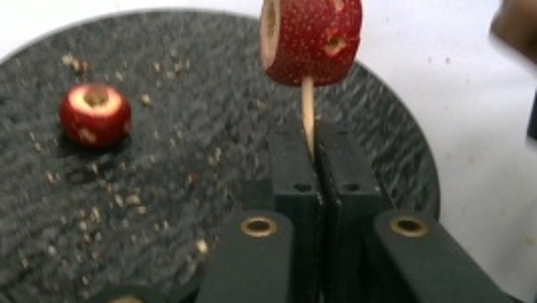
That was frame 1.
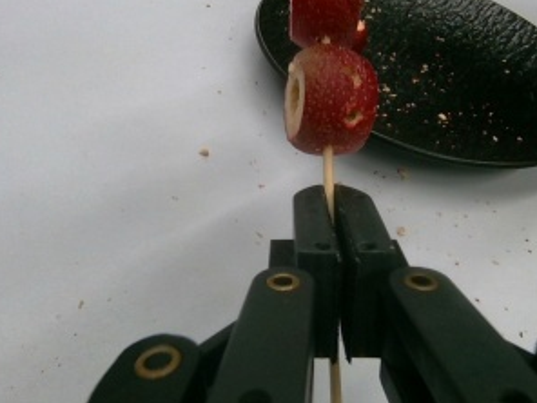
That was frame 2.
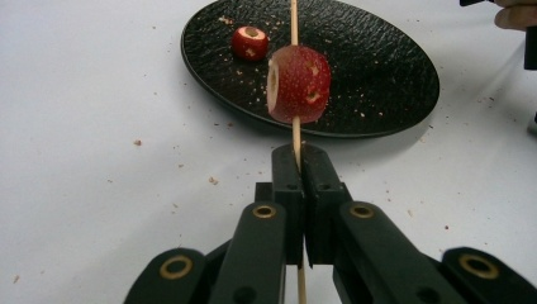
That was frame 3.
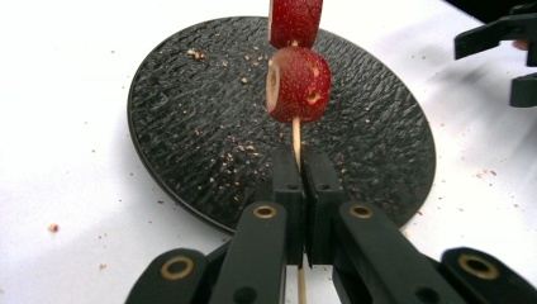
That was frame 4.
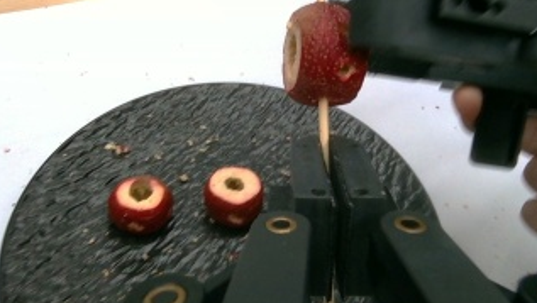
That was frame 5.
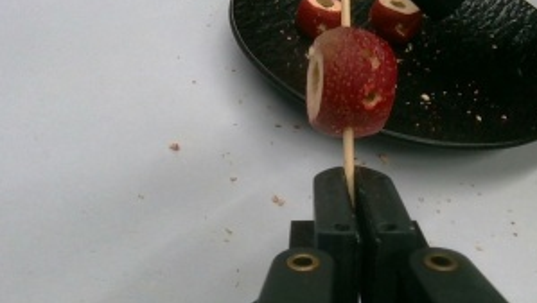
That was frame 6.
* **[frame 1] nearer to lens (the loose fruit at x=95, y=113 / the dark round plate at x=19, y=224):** The dark round plate.
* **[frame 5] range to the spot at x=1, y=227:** 190 mm.
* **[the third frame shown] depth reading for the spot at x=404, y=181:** 176 mm.
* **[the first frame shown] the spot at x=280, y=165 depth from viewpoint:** 85 mm.
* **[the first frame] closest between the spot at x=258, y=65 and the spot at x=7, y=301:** The spot at x=7, y=301.
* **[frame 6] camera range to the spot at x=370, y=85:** 82 mm.
